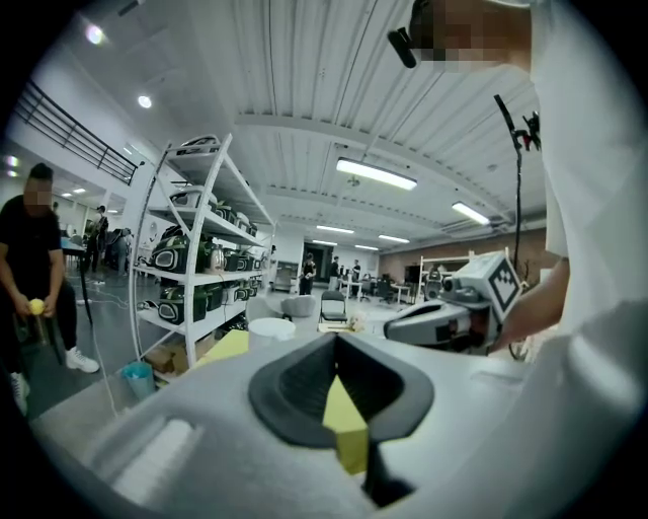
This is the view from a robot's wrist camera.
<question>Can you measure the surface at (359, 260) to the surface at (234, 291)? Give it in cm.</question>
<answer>459.8 cm</answer>
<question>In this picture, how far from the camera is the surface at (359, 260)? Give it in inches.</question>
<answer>220.6 in</answer>
